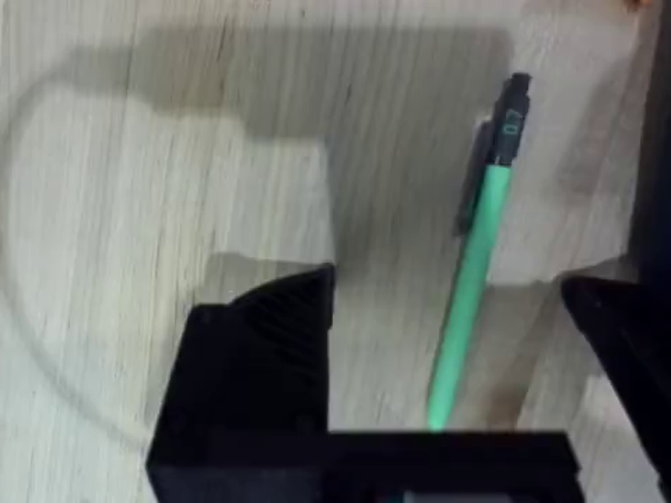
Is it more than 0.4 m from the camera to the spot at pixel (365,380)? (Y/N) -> N
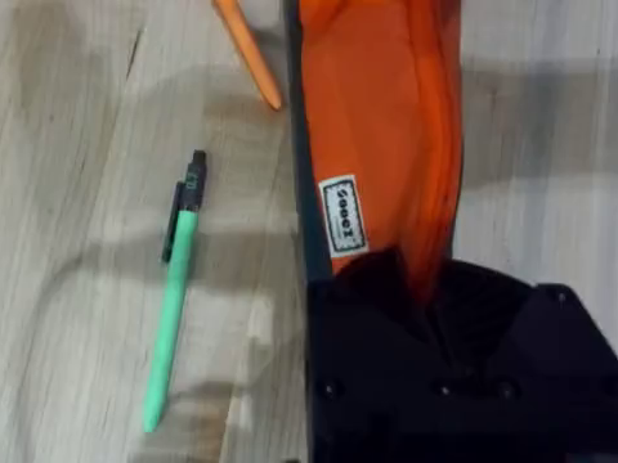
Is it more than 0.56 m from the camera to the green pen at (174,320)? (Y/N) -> N
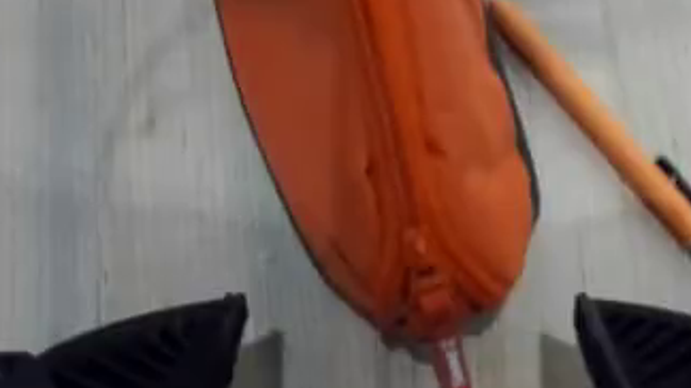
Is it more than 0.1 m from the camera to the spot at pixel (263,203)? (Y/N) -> Y
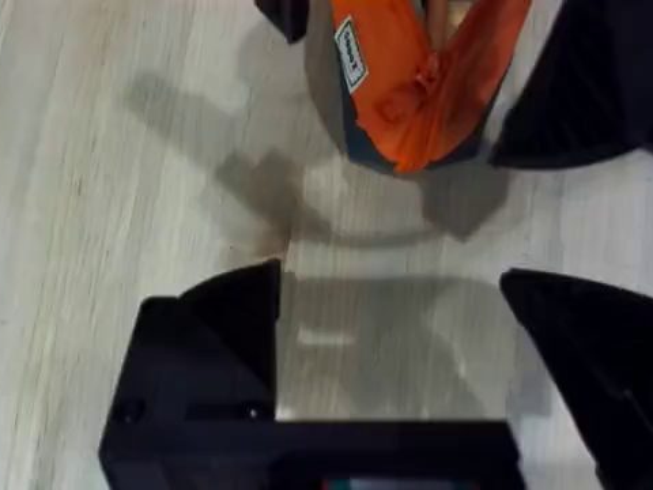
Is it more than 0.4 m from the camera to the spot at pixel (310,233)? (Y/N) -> N
